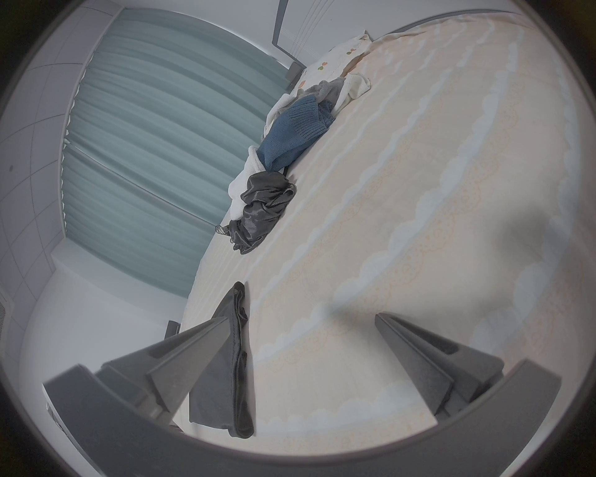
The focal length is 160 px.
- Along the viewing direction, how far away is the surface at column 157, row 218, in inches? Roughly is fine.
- ~57 in.
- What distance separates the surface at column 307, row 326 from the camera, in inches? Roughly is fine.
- ~5 in.
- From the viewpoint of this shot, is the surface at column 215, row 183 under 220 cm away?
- Yes.
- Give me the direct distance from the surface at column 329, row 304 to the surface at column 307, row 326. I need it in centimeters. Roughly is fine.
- ~3 cm.
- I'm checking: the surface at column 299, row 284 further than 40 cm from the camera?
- No.
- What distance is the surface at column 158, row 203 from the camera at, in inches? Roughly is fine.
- ~54 in.
